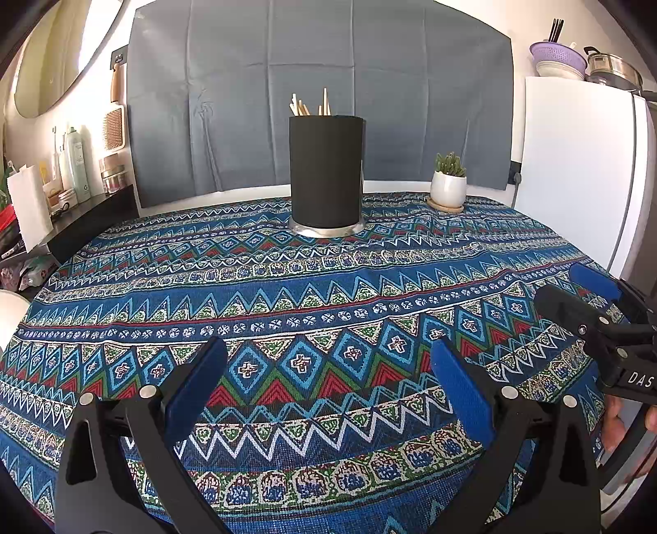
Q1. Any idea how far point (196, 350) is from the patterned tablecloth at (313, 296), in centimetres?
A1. 11.5 centimetres

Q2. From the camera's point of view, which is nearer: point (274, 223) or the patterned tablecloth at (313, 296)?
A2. The patterned tablecloth at (313, 296)

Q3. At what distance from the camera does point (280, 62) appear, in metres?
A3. 0.440 metres

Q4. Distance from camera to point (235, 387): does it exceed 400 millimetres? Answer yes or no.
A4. No

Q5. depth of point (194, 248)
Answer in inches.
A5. 12.5 inches

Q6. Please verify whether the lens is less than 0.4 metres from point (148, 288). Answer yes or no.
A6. Yes

